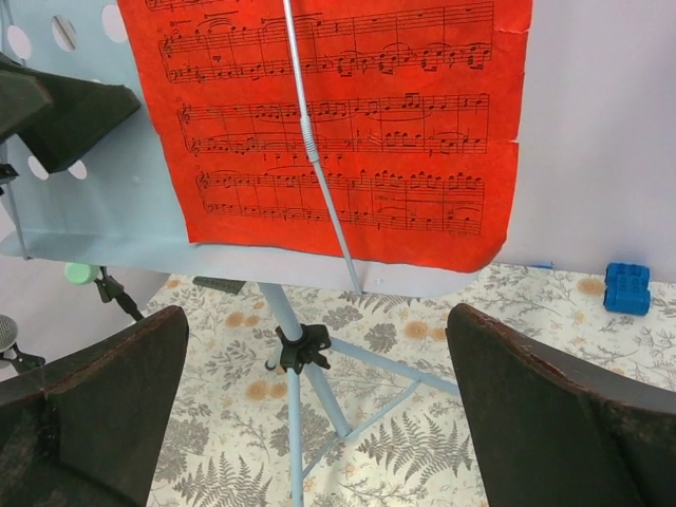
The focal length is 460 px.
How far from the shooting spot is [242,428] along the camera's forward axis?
72.0 centimetres

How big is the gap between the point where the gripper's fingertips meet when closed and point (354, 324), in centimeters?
68.0

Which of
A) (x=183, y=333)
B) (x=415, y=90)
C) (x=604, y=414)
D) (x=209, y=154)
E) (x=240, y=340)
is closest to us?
(x=604, y=414)

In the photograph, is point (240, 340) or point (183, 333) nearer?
point (183, 333)

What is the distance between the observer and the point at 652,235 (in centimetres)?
69.8

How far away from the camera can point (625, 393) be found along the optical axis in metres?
0.076

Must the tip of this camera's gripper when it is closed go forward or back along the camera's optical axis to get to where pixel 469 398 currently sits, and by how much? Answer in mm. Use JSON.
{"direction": "back", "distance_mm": 19}

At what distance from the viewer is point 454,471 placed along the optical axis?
0.601 m

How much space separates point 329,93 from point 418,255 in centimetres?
9.8

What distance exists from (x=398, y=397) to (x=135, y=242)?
472 mm

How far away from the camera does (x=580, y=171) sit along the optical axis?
67.1 cm

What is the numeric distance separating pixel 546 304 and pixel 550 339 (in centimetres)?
6.8

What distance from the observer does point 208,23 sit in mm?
230

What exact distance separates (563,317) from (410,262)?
572mm

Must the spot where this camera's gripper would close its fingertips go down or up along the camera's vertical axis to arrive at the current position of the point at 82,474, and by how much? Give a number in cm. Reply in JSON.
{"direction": "down", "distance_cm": 2.1}

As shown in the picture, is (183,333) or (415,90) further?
(415,90)

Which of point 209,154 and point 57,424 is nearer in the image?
point 57,424

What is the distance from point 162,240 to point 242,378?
0.519m

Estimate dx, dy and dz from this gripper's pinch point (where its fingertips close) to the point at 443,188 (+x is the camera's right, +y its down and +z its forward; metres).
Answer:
(0.060, -0.053, 0.086)

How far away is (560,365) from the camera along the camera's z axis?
0.092 meters

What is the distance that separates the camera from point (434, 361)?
2.385 feet

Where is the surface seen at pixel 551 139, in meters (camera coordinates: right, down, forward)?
(0.300, -0.159, 0.653)

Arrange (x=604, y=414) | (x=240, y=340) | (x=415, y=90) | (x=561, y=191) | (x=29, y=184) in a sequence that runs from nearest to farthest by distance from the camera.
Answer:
(x=604, y=414)
(x=415, y=90)
(x=29, y=184)
(x=561, y=191)
(x=240, y=340)

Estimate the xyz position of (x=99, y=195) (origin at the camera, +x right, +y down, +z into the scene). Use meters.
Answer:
(-0.172, -0.042, 0.322)

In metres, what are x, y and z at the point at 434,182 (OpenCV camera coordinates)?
(0.049, -0.036, 0.235)

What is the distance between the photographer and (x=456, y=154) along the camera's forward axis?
22.6 cm

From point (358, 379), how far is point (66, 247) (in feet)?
1.659
